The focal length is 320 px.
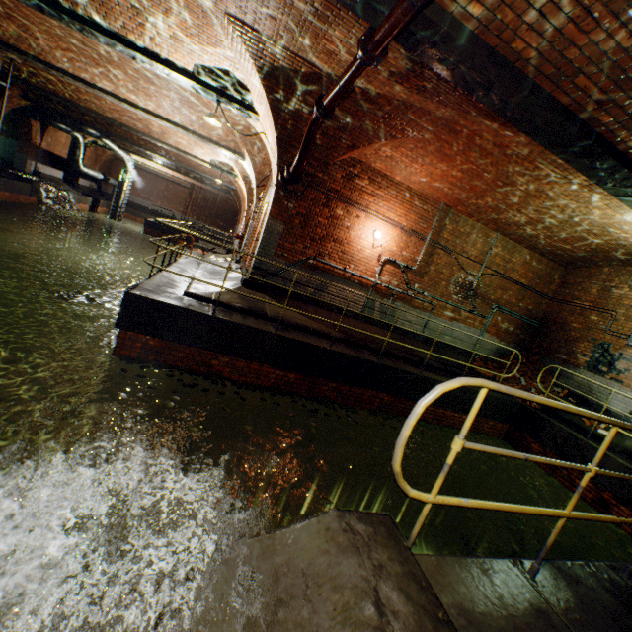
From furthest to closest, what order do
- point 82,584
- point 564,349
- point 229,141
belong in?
point 229,141 > point 564,349 > point 82,584

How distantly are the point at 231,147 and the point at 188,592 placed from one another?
13.0m

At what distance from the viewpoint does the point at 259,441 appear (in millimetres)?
6973

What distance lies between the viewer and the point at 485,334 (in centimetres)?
1084

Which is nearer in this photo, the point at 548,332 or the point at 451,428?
the point at 451,428

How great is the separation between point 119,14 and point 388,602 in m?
9.10

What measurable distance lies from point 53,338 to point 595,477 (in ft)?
61.8

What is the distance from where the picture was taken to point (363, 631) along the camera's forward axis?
1.31 metres

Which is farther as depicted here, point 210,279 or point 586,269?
point 586,269

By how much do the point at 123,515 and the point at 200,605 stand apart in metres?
6.55

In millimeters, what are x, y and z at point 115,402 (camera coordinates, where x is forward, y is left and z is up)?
(5926, 3768, -1620)

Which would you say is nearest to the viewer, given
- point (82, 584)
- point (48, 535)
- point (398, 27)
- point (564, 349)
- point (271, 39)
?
point (82, 584)

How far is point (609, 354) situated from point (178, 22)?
519 inches

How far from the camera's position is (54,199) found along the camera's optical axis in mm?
21719

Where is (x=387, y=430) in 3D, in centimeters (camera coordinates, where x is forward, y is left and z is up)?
(787, -178, -284)

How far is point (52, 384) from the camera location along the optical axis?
412 inches

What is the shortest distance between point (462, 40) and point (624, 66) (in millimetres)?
1667

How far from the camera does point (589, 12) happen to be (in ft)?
9.53

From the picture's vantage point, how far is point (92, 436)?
5.98m

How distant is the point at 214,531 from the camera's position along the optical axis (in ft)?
22.4

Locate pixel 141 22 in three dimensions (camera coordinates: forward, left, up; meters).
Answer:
(5.89, 3.25, 5.47)

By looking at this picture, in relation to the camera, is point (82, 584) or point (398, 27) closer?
point (82, 584)

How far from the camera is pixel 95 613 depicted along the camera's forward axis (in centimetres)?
130
